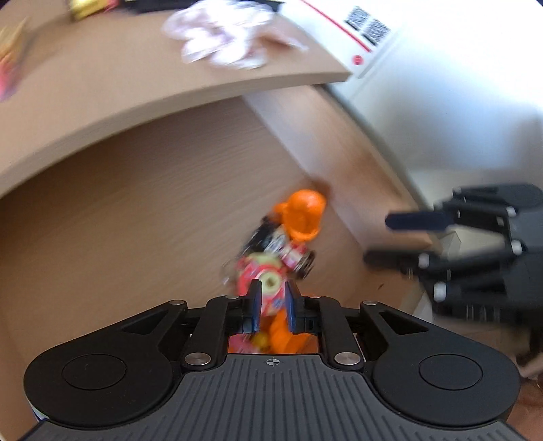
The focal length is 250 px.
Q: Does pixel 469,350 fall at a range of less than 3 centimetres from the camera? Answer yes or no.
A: No.
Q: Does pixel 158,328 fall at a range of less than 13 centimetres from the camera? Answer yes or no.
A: Yes.
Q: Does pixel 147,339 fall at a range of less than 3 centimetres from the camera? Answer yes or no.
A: No.
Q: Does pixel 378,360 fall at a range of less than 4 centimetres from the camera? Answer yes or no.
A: No.
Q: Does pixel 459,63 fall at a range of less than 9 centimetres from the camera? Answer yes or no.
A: No.
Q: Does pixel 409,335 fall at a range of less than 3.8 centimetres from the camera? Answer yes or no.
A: No.
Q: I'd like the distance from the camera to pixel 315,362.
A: 5.9 centimetres.
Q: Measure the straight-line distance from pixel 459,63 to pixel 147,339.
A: 35.2 centimetres.
